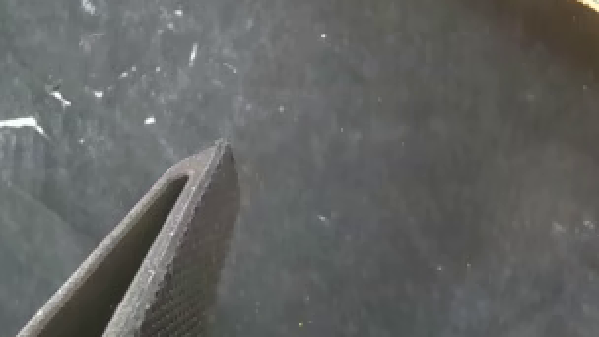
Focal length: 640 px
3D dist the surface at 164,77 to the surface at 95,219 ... 3 in
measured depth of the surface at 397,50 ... 12 in
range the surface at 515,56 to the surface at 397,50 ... 2 in
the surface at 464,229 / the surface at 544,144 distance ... 2 in
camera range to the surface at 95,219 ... 14 in
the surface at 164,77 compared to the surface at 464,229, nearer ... the surface at 464,229
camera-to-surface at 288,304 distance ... 12 in
